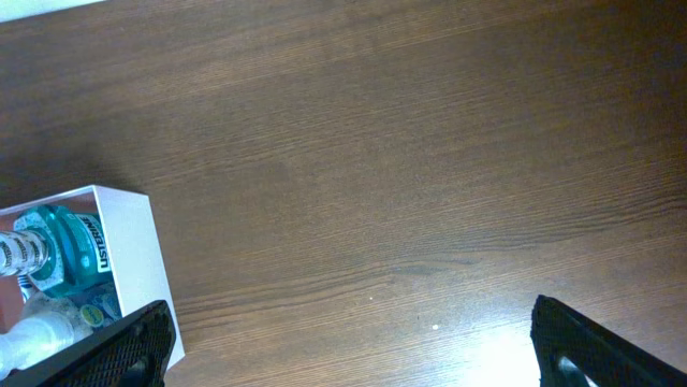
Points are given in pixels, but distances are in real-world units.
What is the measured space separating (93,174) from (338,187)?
0.293m

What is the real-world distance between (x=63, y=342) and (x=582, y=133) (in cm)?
57.0

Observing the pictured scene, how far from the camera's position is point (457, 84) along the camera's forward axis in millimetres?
428

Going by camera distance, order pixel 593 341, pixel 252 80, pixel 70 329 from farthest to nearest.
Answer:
1. pixel 252 80
2. pixel 70 329
3. pixel 593 341

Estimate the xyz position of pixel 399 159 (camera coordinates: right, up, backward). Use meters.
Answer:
(0.071, 0.039, -0.416)

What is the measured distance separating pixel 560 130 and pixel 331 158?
11.10 inches

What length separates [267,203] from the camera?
40.9 centimetres

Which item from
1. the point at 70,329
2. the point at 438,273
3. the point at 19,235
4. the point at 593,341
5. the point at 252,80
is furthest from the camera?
the point at 252,80

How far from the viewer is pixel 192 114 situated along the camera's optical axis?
422 mm

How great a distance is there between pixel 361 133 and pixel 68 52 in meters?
0.381

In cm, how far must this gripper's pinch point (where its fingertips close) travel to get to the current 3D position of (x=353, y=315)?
31.8

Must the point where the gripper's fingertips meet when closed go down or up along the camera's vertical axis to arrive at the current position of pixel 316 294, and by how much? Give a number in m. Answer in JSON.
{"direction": "down", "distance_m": 0.081}

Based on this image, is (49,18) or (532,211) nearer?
(532,211)

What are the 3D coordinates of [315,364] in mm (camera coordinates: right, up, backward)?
(-28, -193, -388)

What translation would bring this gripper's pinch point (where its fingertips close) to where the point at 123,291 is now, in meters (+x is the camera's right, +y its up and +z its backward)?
(-0.195, -0.055, -0.218)

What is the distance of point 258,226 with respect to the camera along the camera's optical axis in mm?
406

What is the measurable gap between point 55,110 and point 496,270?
0.563 m

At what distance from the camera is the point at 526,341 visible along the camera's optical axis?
39.2cm

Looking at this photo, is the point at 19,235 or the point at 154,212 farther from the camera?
the point at 154,212

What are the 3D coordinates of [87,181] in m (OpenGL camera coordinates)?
(-0.302, 0.013, -0.412)

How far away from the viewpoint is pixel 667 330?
15.51 inches

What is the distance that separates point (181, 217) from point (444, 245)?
30.9 centimetres

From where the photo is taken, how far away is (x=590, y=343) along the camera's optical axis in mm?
71

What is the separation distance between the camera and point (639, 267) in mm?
402

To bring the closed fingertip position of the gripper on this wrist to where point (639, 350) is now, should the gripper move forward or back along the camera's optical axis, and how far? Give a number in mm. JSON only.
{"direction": "back", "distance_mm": 28}

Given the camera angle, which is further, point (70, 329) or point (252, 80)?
point (252, 80)

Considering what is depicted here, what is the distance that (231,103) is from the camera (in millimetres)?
424
